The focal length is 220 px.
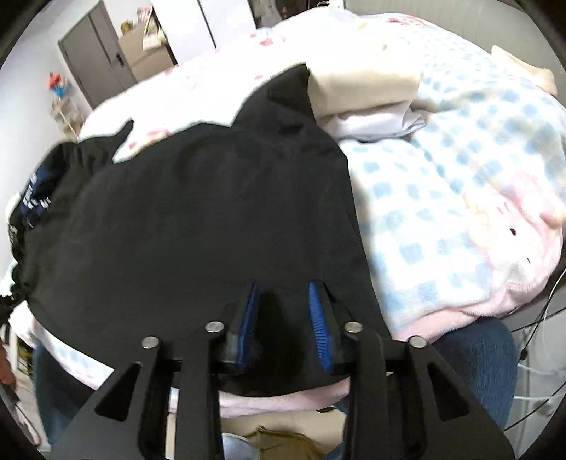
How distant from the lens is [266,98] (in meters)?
0.193

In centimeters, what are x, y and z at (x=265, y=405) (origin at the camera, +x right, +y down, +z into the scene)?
(-1.1, 11.6, 11.2)

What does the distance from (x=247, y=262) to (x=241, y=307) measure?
0.184ft

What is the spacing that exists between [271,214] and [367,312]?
0.097m

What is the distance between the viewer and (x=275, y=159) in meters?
0.193

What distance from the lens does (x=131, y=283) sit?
14.0 cm

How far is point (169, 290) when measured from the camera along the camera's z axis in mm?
136

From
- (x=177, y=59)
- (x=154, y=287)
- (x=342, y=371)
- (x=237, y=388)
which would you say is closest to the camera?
(x=342, y=371)

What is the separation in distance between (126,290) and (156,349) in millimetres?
109

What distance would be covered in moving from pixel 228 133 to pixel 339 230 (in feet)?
0.529

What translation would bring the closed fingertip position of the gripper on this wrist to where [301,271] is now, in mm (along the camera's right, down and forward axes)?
(11, -12, 4)

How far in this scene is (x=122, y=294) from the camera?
0.134 m

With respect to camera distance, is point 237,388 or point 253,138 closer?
point 237,388

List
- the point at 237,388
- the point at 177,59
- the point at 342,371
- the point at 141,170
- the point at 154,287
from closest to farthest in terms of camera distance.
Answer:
the point at 342,371 < the point at 237,388 < the point at 154,287 < the point at 141,170 < the point at 177,59

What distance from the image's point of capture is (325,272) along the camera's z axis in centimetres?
13.1

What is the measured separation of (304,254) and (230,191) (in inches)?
3.40

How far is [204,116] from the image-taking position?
432mm

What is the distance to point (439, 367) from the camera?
0.049m

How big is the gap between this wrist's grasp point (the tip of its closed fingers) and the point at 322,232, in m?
0.048

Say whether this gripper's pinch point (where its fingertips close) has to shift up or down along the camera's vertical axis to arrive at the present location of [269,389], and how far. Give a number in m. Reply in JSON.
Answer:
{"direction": "down", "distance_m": 0.048}

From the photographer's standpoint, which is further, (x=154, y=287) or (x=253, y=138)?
(x=253, y=138)

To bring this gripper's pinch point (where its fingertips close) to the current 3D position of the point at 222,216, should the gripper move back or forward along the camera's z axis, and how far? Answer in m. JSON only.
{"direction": "forward", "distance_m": 0.038}

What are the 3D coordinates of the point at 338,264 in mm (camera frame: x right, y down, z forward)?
(35, 20, 132)

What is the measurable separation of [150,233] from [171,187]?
0.160ft

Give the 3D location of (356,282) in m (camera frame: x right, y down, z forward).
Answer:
(0.045, 0.030, 0.125)

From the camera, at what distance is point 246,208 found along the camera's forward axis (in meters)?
0.170
